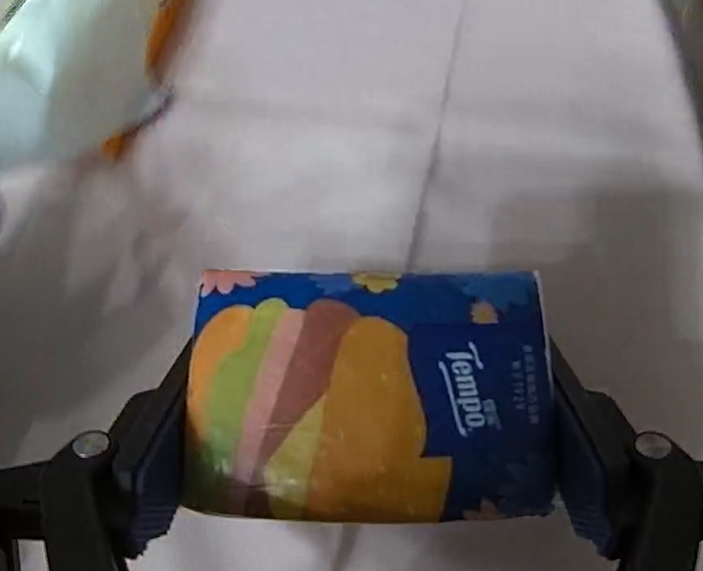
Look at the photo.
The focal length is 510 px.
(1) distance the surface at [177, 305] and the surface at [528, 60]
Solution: 15.8 cm
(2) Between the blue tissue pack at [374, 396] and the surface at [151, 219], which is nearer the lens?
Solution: The blue tissue pack at [374, 396]
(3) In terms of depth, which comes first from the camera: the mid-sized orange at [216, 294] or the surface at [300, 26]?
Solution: Not in frame
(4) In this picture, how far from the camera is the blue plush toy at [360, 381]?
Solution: Not in this picture
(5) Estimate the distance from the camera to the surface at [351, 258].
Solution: 15.8 cm
